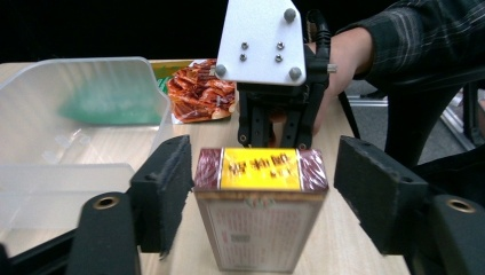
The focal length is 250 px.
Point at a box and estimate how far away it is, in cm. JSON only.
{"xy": [261, 187], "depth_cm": 10.7}
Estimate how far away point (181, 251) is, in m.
0.20
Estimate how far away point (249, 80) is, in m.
0.14
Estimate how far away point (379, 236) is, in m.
0.07
